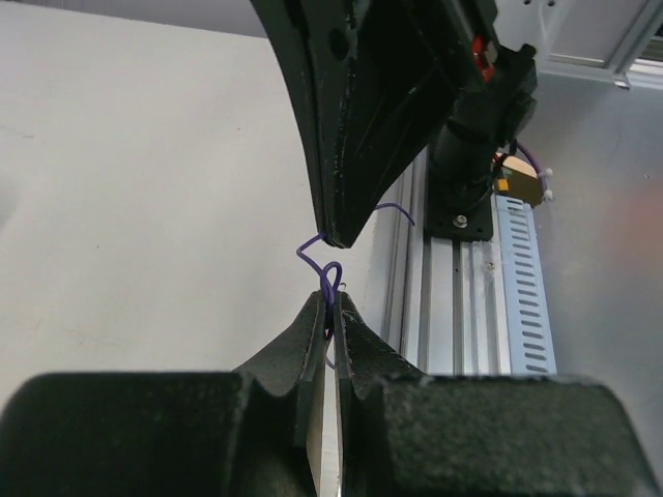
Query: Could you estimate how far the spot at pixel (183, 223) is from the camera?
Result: 40.2 centimeters
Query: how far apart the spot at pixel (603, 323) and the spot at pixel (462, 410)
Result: 41.4 centimeters
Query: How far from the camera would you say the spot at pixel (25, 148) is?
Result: 45.1 centimeters
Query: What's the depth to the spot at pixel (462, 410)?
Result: 3.1 centimeters
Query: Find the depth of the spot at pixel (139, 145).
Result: 46.5 centimeters
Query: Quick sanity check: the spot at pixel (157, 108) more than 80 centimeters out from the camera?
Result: Nope
